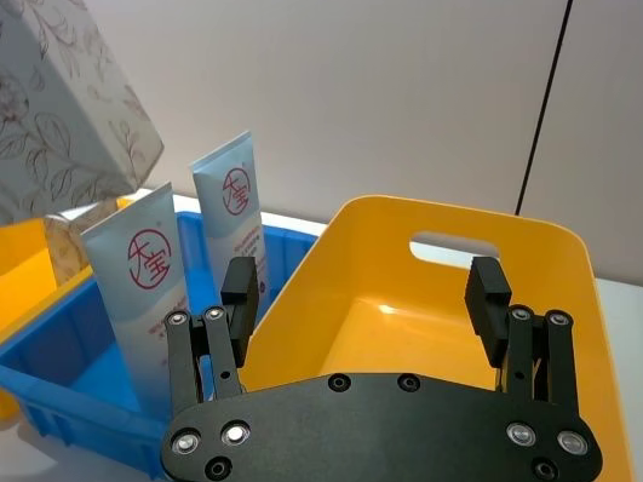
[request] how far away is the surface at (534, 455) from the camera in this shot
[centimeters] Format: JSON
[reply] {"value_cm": 10.3}
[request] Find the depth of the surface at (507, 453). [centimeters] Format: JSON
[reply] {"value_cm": 10.3}
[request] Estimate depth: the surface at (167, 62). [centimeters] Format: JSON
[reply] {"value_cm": 56.4}
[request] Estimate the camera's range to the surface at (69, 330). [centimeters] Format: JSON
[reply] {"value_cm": 37.7}
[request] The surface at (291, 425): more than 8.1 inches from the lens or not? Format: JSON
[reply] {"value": false}
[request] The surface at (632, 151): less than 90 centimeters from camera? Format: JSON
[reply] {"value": true}
